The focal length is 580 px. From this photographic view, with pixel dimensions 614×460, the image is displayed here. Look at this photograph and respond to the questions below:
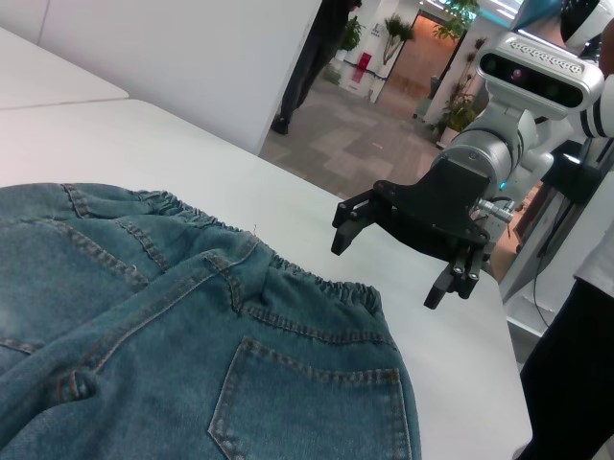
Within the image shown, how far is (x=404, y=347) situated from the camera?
0.503m

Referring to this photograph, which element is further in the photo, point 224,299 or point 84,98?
point 84,98

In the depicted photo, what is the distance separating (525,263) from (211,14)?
1476 mm

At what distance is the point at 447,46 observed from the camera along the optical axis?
5539mm

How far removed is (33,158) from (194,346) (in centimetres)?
29.0

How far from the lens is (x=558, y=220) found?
6.321 ft

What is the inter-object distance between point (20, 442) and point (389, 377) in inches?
9.34

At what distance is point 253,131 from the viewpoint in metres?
0.895

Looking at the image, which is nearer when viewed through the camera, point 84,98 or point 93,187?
point 93,187

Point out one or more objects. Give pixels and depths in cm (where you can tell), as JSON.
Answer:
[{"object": "person", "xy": [585, 363]}, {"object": "waist", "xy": [317, 284], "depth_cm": 48.3}]

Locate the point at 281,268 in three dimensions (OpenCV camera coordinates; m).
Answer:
(-0.016, 0.030, 0.483)

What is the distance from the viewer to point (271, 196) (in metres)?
0.725

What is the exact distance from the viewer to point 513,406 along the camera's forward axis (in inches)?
19.13

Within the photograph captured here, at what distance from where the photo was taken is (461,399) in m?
0.463

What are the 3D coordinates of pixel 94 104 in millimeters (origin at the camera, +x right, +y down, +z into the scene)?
(-270, -168, 771)

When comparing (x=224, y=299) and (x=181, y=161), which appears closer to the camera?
(x=224, y=299)

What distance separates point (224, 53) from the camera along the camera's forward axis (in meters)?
0.868

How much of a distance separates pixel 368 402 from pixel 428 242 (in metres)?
0.116
